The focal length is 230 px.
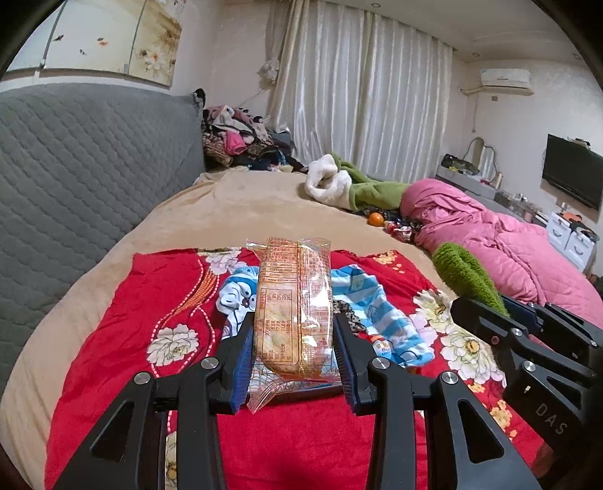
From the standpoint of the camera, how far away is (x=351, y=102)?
6.954ft

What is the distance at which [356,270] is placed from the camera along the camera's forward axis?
488mm

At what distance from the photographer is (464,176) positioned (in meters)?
2.16

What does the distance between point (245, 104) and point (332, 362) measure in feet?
9.05

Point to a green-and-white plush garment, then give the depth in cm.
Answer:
[347,180], 103.3 cm

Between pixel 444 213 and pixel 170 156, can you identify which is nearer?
pixel 444 213

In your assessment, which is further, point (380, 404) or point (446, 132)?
point (446, 132)

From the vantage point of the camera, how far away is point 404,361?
34.5 centimetres

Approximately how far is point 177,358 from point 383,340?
1.110 feet

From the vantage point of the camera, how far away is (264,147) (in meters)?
1.76

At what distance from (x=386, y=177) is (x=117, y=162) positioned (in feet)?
9.09

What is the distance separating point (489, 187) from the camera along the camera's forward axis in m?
1.89

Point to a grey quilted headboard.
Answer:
(75, 170)

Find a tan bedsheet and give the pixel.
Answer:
(245, 203)

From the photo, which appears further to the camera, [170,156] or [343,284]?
[170,156]

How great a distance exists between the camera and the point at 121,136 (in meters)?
0.60

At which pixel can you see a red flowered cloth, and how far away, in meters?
[158,301], 0.404 meters

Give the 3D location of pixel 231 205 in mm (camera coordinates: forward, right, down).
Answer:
(931, -278, -222)

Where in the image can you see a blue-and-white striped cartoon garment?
(371, 301)

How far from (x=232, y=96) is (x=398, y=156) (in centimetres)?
209.8

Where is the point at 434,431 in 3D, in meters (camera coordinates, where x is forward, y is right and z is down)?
(0.051, 0.045, 0.057)

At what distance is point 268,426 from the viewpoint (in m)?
0.25

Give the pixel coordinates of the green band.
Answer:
(466, 275)
